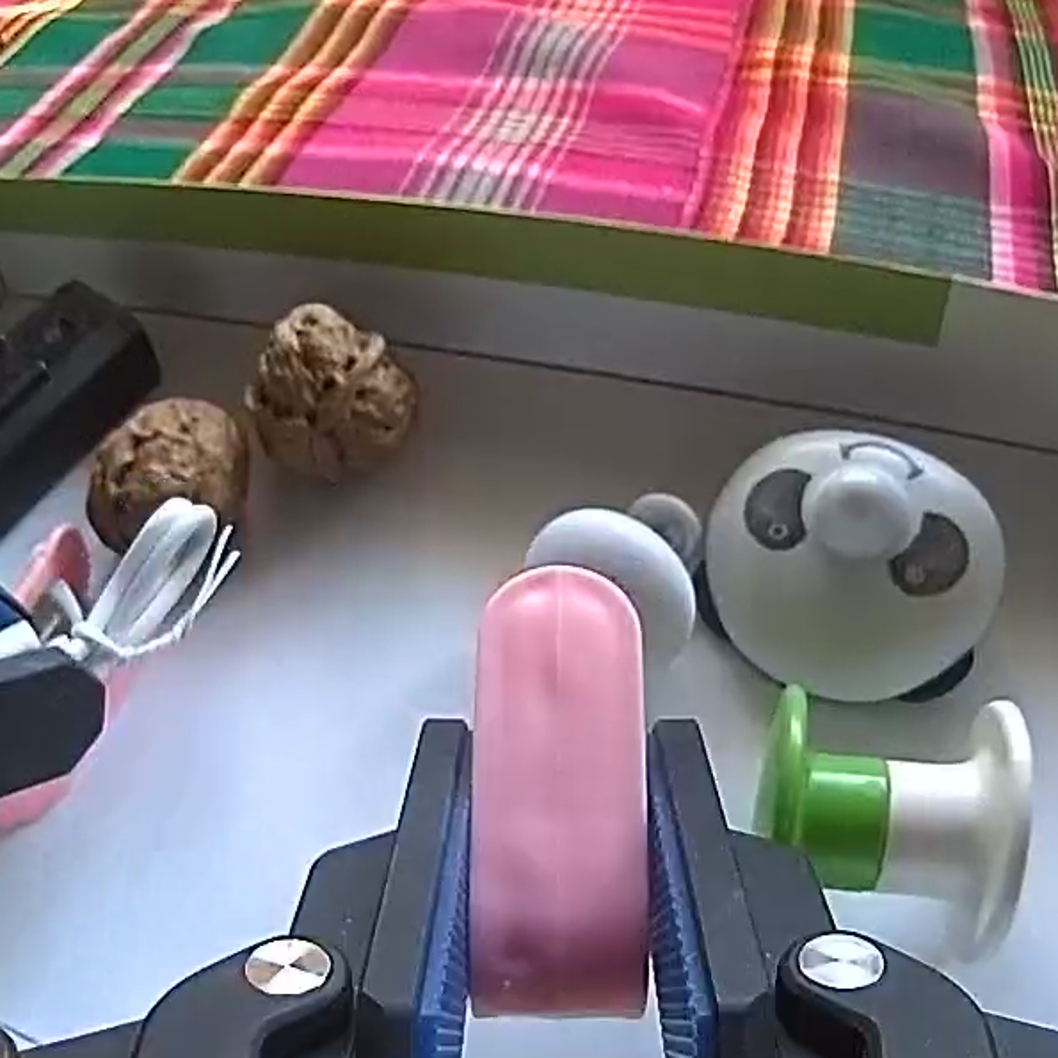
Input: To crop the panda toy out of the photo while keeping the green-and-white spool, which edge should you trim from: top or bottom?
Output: Top
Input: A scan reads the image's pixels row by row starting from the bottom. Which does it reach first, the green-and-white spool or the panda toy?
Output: The green-and-white spool
